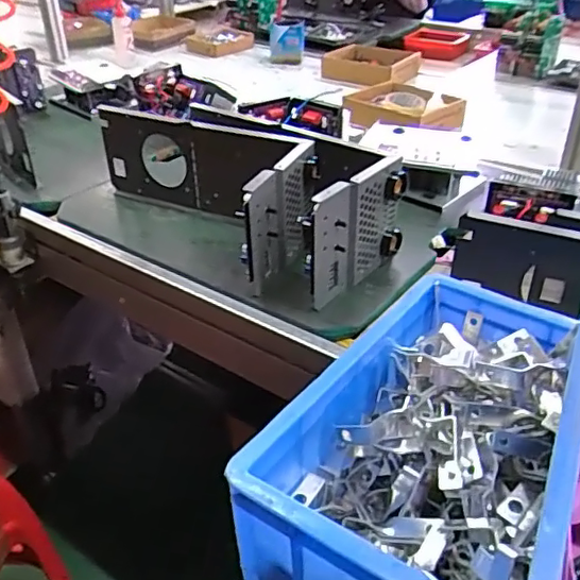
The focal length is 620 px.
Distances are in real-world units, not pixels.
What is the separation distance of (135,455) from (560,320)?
1.34m

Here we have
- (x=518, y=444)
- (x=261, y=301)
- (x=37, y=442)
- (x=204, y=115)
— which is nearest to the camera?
(x=518, y=444)

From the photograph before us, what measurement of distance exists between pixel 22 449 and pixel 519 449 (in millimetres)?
1317

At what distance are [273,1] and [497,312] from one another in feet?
5.70

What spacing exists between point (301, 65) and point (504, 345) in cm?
139.5

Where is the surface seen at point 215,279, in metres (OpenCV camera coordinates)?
(-0.102, -0.014, 0.842)

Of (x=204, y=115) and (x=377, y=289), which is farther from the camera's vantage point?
(x=204, y=115)

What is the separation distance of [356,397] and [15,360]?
95.4 cm

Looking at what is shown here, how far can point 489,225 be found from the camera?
685mm

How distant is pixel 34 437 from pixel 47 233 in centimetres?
67.1

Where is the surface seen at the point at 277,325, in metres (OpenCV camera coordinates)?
(-0.015, 0.044, 0.763)

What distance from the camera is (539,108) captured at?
1.41m

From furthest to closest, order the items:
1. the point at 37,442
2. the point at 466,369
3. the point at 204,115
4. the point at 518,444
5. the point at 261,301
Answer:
the point at 37,442
the point at 204,115
the point at 261,301
the point at 466,369
the point at 518,444

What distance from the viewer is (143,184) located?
103.8 cm

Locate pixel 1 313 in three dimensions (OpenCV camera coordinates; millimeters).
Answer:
(-560, 46, 1207)

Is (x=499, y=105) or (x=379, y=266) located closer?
(x=379, y=266)

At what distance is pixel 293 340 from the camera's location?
0.75m

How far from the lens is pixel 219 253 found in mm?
903

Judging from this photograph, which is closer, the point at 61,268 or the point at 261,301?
the point at 261,301

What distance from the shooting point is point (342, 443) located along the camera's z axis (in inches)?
19.57

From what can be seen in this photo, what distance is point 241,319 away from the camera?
0.79m

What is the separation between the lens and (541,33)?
5.247 feet

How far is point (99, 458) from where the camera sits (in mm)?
1635
